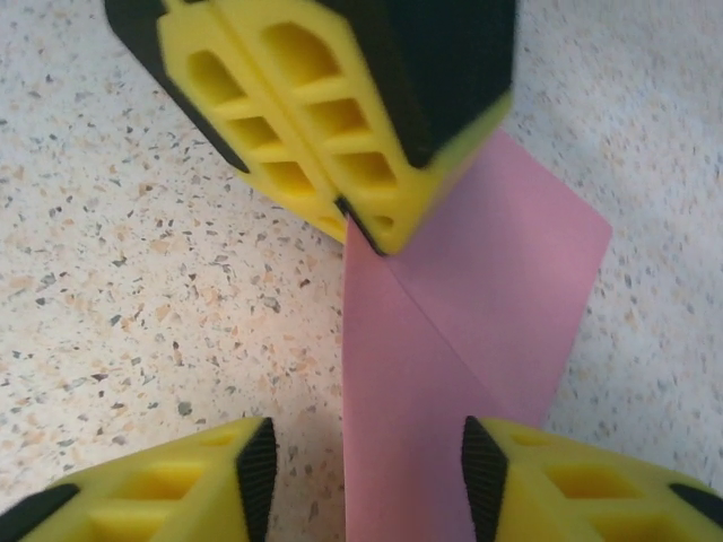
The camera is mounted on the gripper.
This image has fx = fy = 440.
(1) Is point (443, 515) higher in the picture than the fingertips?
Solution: No
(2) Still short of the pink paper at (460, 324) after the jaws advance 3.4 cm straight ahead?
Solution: Yes
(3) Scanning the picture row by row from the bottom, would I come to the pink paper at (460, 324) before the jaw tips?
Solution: No
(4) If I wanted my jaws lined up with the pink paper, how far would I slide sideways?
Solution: 3.0 cm right
